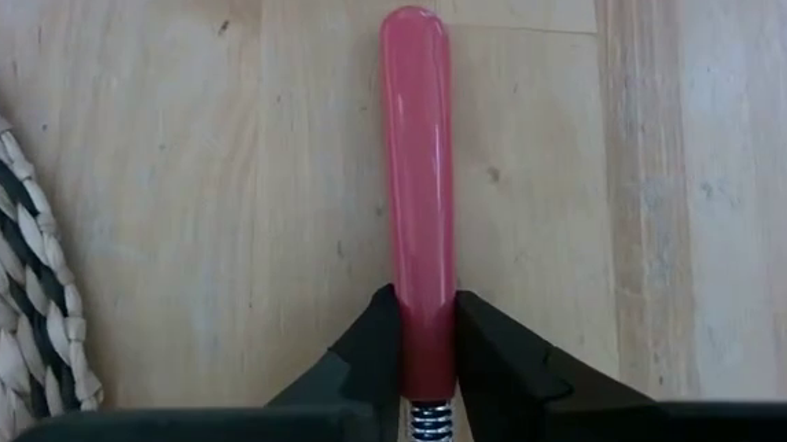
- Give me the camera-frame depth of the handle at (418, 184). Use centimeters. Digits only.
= 9.9
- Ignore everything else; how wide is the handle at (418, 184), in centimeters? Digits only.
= 1.3
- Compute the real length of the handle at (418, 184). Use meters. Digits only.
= 0.089
